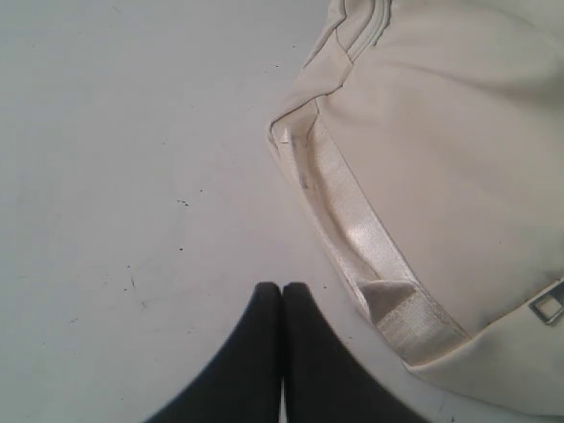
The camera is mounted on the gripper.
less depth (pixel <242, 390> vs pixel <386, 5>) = pixel <242, 390>
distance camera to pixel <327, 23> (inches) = 15.1
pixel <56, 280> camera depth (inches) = 10.6
